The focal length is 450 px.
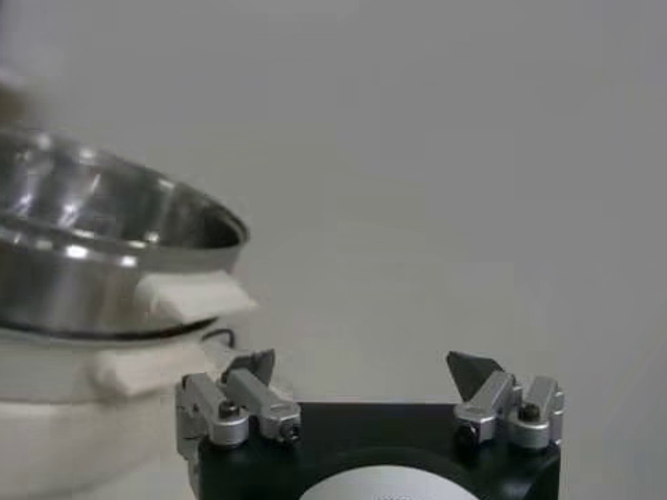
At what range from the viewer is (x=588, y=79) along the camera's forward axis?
0.445 metres

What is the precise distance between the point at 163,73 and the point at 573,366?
77.4cm

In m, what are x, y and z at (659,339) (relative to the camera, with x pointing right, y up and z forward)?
(0.328, -0.089, 0.444)

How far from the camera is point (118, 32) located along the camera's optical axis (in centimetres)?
86.1

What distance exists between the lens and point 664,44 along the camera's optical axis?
0.415 m

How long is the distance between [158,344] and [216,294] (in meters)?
0.058

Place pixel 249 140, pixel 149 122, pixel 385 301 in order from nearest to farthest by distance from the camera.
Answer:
pixel 385 301 < pixel 249 140 < pixel 149 122

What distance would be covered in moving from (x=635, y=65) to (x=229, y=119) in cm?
53.9

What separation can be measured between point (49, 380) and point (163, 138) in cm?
57.5

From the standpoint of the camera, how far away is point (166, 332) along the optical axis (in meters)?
0.350

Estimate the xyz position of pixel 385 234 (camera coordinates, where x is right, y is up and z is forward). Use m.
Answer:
(0.066, 0.020, 0.569)

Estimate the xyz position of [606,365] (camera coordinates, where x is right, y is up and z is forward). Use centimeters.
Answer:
(28.7, -12.1, 46.5)

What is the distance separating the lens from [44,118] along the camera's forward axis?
39.19 inches

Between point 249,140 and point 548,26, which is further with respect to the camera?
point 249,140

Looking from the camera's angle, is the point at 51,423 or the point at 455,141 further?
the point at 455,141

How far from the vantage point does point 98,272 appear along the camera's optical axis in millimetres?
300

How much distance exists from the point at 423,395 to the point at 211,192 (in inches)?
17.79

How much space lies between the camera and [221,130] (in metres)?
0.725

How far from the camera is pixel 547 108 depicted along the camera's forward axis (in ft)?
1.528

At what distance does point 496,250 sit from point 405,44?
0.897ft

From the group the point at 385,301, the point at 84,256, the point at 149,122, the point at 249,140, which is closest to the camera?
the point at 84,256

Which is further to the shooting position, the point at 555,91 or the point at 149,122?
the point at 149,122

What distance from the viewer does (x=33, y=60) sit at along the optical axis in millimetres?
993
